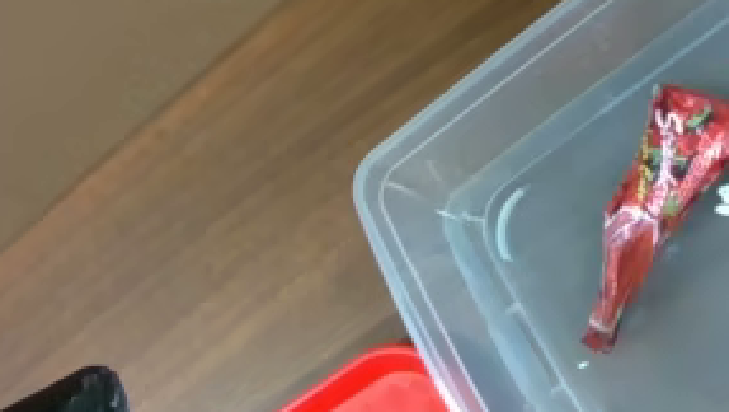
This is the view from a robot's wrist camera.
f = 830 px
[request] Along the viewing direction, how far away is the surface at (664, 118) (inches)? Return JSON.
[reply] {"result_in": 15.3}
[request] Along the viewing direction, how far away is the surface at (570, 298) (inches)? Return JSON.
[reply] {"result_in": 16.5}
[request] Along the viewing direction, how far away is the surface at (19, 217) (inches)? Return JSON.
[reply] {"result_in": 24.8}
[request] Along the viewing direction, how far away is the surface at (666, 192) (inches)? Return JSON.
[reply] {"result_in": 15.2}
[request] Along the viewing direction, how far away is the surface at (641, 24) (inches)? Return JSON.
[reply] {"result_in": 14.9}
[request] Along the viewing direction, how far away is the surface at (400, 34) (inches)? Return JSON.
[reply] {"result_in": 19.9}
[request] How much is the distance from the surface at (570, 298) to the surface at (664, 118) (inches)? Return JSON.
[reply] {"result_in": 4.1}
